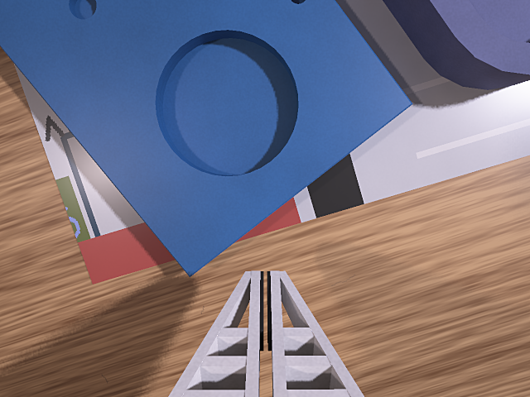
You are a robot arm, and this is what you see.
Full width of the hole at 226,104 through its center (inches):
1.9
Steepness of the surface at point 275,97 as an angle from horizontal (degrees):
0
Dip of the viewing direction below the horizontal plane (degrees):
84
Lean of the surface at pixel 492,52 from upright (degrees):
90
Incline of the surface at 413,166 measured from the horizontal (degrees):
0
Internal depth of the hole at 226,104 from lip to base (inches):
0.3
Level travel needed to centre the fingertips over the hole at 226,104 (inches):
2.1
